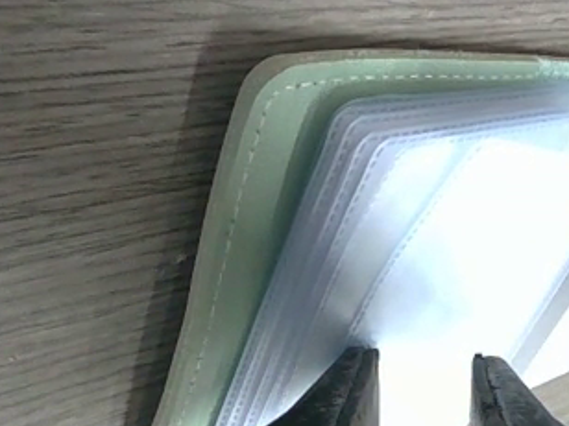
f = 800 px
whats closer to the camera the point at column 329, row 236 or the point at column 15, row 45 the point at column 15, row 45
whats closer to the camera the point at column 475, row 275 or the point at column 74, row 4 the point at column 74, row 4
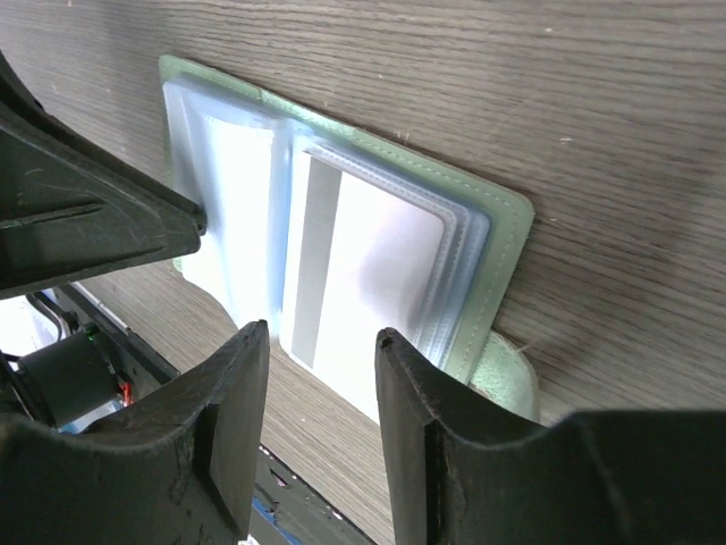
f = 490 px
whats closer to the camera the point at column 76, row 150 or the point at column 204, row 242 the point at column 76, row 150
whats closer to the camera the point at column 399, row 348 or the point at column 81, row 313 the point at column 399, row 348
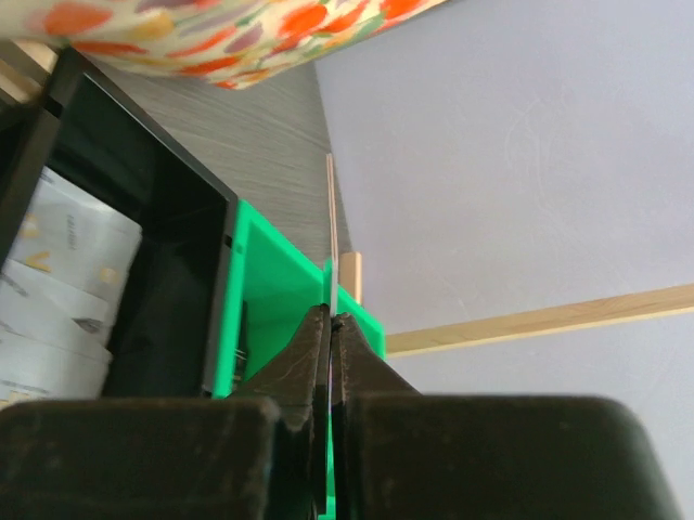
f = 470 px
whats closer to the camera the point at column 56, row 210 or the point at column 45, row 33 the point at column 45, row 33
whats closer to the camera the point at column 69, row 352 or the point at column 176, row 23 the point at column 176, row 23
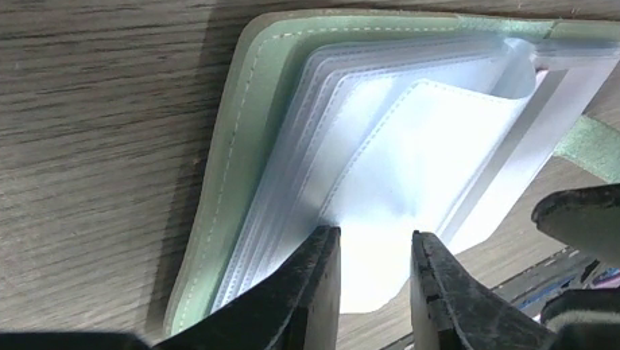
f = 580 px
whats closer to the camera the point at column 608, row 302 or the point at column 80, row 37 the point at column 80, row 37
whats closer to the camera the point at column 34, row 267 or the point at column 475, row 303 the point at column 475, row 303
